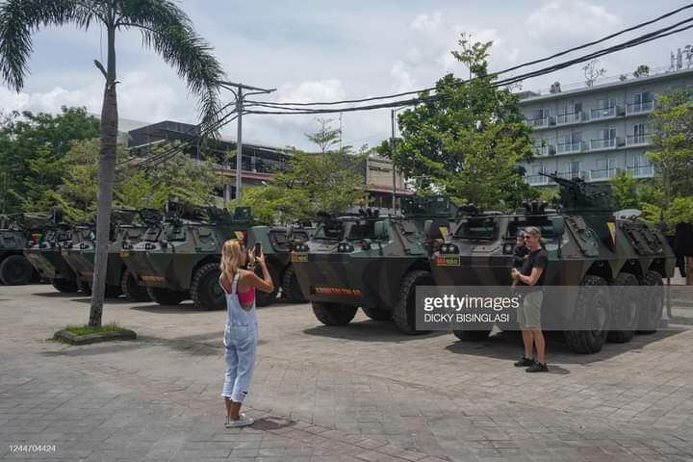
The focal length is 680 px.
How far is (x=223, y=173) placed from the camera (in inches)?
1351

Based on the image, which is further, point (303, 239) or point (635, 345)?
point (303, 239)

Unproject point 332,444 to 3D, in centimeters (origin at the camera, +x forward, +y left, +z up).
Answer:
(507, 10, -160)

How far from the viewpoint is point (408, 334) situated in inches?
425

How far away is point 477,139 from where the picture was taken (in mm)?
21766

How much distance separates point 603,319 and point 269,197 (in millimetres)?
19717

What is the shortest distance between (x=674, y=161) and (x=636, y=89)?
2487 cm

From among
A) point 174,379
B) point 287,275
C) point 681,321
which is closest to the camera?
point 174,379

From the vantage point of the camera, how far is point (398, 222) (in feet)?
37.1

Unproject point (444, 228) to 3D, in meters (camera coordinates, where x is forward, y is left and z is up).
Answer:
(11.88, -1.72, 0.04)

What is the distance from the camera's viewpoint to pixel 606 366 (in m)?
8.24

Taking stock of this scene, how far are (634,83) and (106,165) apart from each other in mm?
41758

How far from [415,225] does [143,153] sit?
25985mm

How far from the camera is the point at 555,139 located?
4944 centimetres

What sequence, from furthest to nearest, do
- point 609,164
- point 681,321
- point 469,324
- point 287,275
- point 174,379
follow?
point 609,164 → point 287,275 → point 681,321 → point 469,324 → point 174,379

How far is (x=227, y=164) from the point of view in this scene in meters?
37.0

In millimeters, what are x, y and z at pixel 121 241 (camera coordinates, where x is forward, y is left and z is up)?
(16031, 5334, -240)

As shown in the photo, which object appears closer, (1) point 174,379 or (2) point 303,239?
(1) point 174,379

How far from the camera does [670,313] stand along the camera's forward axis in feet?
41.7

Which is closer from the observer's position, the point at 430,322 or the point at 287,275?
the point at 430,322

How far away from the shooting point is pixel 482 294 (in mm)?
9258

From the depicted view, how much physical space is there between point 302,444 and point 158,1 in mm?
8084

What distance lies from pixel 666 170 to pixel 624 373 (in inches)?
643
